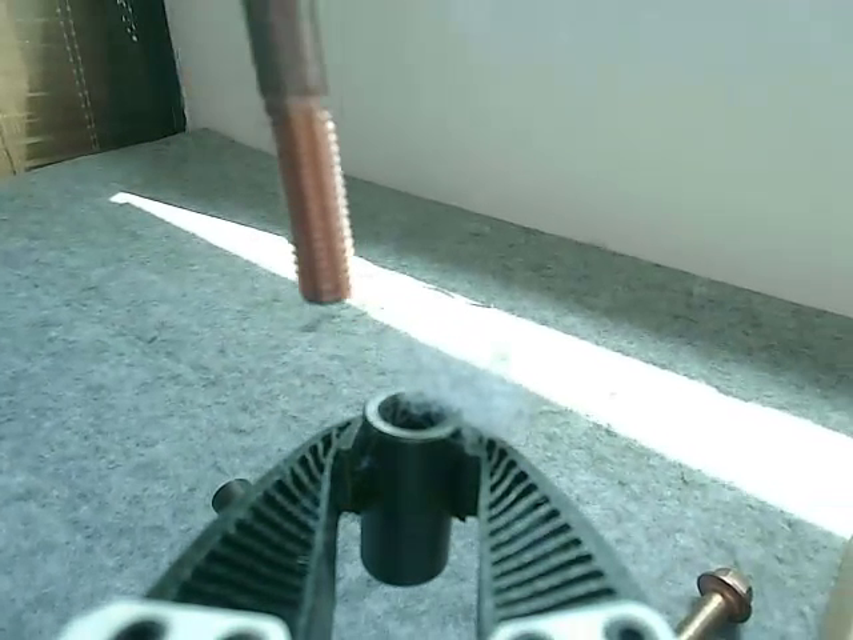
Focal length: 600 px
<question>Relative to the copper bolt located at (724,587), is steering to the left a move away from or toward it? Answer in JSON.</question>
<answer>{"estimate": "away from"}</answer>
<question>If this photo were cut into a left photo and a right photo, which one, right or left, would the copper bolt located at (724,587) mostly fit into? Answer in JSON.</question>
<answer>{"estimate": "right"}</answer>
